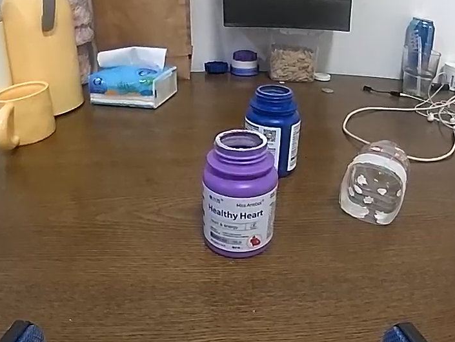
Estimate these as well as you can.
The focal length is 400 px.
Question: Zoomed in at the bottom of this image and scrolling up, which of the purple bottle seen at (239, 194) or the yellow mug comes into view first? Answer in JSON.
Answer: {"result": "the purple bottle"}

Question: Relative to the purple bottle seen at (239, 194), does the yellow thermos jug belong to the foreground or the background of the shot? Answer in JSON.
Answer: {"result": "the background"}

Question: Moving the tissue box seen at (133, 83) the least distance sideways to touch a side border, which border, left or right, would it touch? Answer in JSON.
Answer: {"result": "left"}

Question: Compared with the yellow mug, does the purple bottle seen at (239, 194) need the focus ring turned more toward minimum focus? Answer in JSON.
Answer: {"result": "yes"}

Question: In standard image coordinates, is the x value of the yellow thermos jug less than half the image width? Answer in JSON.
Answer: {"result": "yes"}

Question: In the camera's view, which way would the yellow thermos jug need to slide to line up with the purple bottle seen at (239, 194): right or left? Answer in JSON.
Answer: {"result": "right"}

